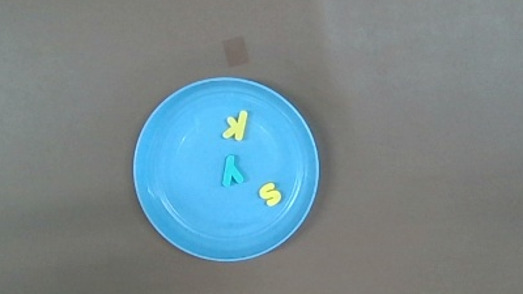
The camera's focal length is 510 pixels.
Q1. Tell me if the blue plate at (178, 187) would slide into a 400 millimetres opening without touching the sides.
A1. Yes

